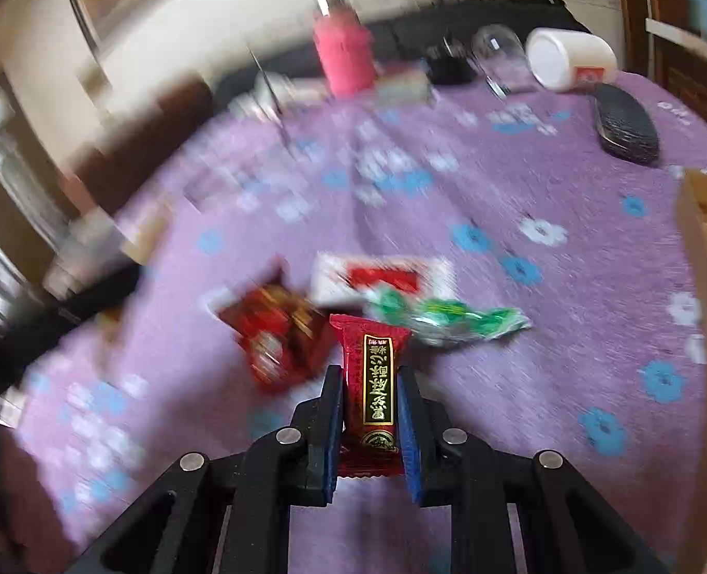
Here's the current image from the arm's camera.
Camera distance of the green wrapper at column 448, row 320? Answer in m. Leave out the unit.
0.137
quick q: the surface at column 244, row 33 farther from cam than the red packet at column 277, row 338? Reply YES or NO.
YES
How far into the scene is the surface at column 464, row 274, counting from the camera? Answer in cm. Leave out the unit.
16.1
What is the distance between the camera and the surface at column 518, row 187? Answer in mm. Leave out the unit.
194
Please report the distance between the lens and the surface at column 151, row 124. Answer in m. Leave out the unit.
1.135
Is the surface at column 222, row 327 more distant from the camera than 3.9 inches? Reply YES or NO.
YES
